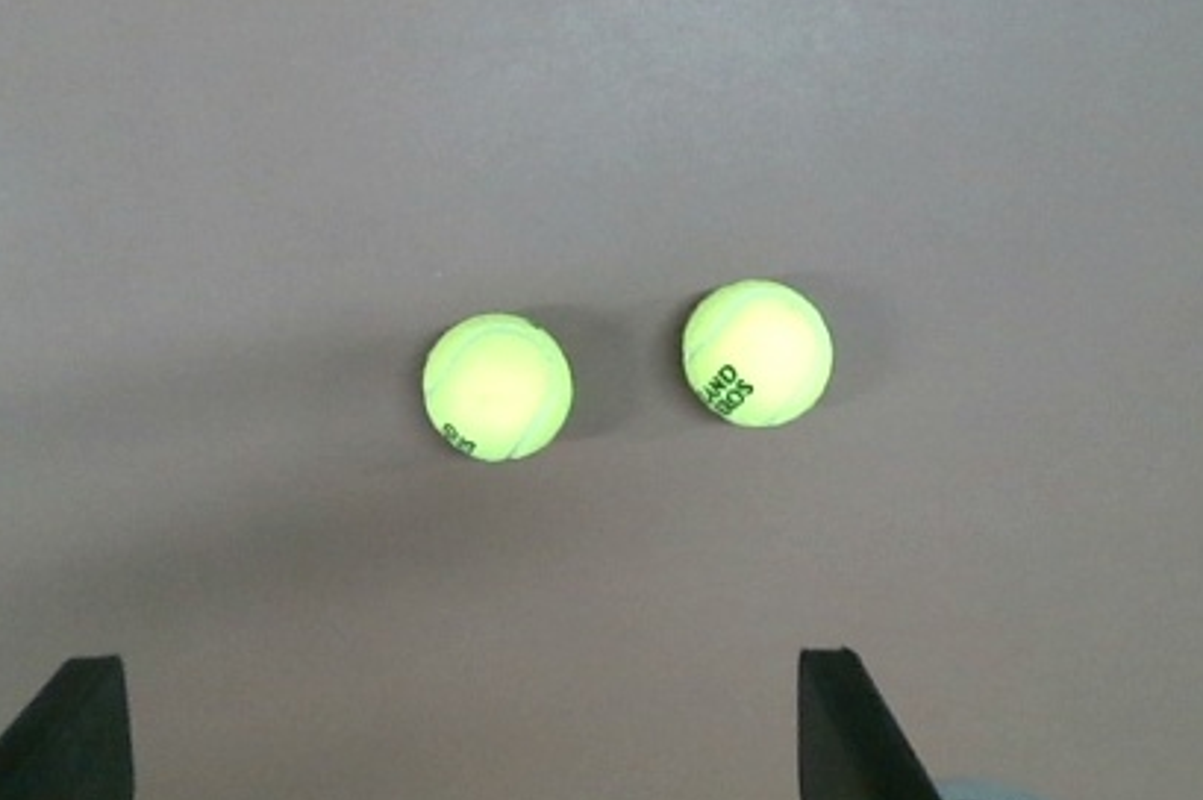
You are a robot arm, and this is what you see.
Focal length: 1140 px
<question>need width of the yellow-green tennis ball at [495, 377]</question>
<answer>roughly 6.6 cm</answer>
